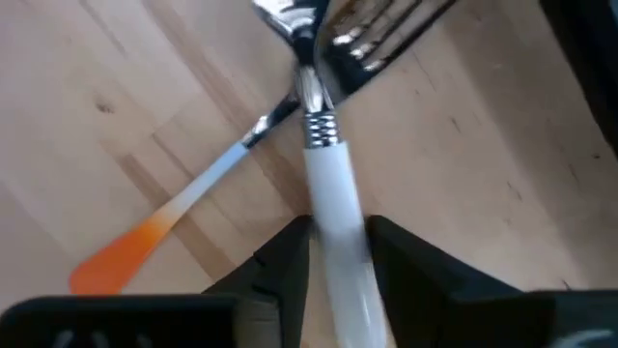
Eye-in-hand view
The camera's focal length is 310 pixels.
Aim at the white-handled metal utensil at (328, 208) image vertical direction = Up
